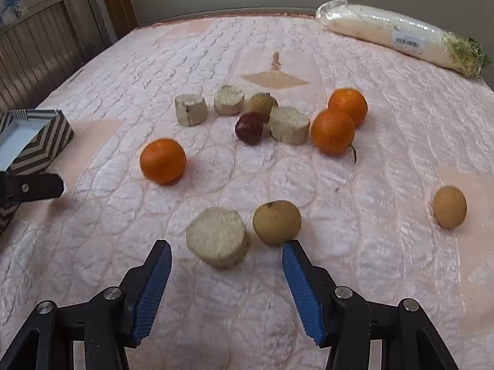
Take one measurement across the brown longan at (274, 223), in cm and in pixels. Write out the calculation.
True size ~ 2.5 cm
Endpoints: (255, 232), (300, 213)
Size in the image = sqrt((300 - 255)**2 + (232 - 213)**2) = 49 px
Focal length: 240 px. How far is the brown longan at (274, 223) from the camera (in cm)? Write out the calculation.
Depth = focal length * true size / size in the image = 240 * 2.5 / 49 = 12.2 cm
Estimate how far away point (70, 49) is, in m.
0.500
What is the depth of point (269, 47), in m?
0.307
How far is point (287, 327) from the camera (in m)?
0.098
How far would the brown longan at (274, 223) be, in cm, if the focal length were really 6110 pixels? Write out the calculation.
Depth = focal length * true size / size in the image = 6110 * 2.5 / 49 = 311.7 cm
